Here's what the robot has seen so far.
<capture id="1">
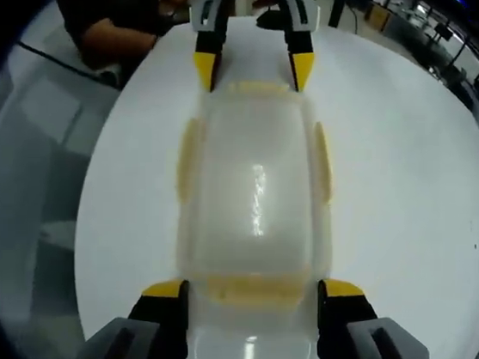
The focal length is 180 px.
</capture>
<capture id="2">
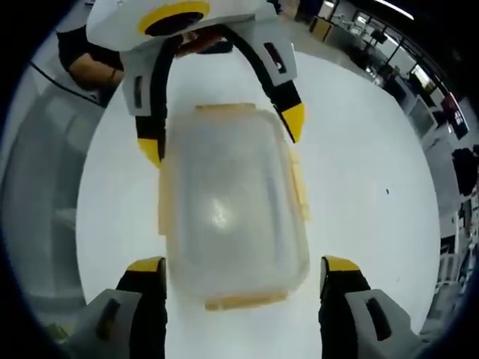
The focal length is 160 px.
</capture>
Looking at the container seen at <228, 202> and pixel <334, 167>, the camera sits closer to the container seen at <228, 202>.
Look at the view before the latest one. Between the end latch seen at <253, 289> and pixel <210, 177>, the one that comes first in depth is the end latch seen at <253, 289>.
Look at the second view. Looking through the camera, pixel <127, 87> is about 8.5 cm away.
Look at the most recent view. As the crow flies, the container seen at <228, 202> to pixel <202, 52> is 39.9 cm.
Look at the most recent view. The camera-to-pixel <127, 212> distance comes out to 16.6 cm.
